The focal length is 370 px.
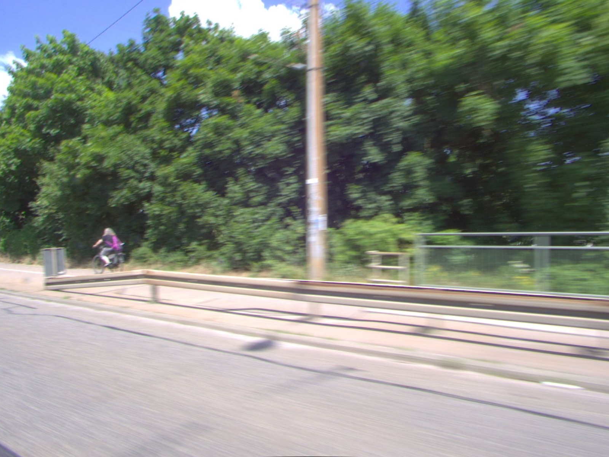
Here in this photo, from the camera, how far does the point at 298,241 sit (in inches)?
466

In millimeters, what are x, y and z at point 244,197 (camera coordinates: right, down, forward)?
(-2083, -1048, 12974)

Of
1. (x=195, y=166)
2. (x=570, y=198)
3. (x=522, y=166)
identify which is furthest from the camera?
(x=195, y=166)

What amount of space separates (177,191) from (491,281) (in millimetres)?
10831

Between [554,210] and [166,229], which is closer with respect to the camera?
[554,210]

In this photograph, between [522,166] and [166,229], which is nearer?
[522,166]

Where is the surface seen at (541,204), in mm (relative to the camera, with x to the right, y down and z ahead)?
(5908, -578, 9271)

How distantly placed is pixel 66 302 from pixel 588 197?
12945mm

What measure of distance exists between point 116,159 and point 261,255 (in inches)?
283

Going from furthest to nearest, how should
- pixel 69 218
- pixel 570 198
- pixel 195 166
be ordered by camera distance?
pixel 69 218 → pixel 195 166 → pixel 570 198

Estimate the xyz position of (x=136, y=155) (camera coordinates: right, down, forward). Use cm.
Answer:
(-663, -276, 1485)

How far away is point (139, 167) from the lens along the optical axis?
1495cm

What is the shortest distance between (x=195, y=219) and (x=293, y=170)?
160 inches

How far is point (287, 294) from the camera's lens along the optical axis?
6.26 m

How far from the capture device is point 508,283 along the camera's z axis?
30.2ft

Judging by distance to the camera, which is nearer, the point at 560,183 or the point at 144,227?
the point at 560,183

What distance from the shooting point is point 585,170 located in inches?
334

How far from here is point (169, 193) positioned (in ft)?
46.3

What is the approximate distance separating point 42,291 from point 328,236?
8.22 m

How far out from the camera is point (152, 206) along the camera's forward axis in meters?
15.5

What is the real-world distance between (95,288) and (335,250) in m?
7.01

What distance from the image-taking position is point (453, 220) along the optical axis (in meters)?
15.2

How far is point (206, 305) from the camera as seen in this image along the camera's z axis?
26.2 feet
